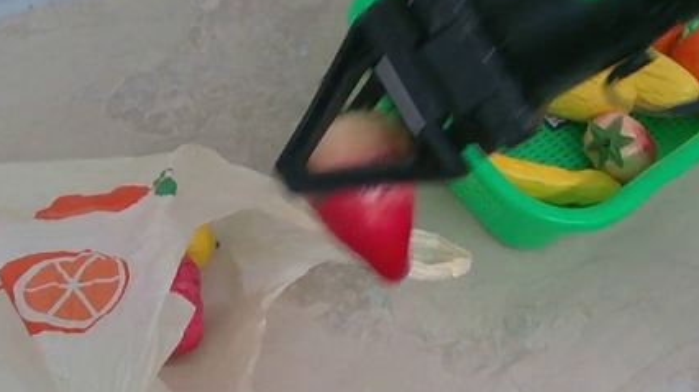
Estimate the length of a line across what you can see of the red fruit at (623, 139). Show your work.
Actual span ≈ 4.9 cm
Endpoints: (596, 167), (640, 123)
Span in the image = √((640 - 596)² + (167 - 123)²) = 62 px
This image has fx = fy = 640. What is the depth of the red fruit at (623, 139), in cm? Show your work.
Distance from the camera = focal length · actual span / span in the image = 640 · 4.9 / 62 = 50.6 cm
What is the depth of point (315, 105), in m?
0.24
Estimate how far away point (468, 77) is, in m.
0.21
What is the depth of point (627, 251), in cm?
52.4
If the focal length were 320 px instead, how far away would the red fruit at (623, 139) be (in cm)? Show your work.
Distance from the camera = focal length · actual span / span in the image = 320 · 4.9 / 62 = 25.3 cm
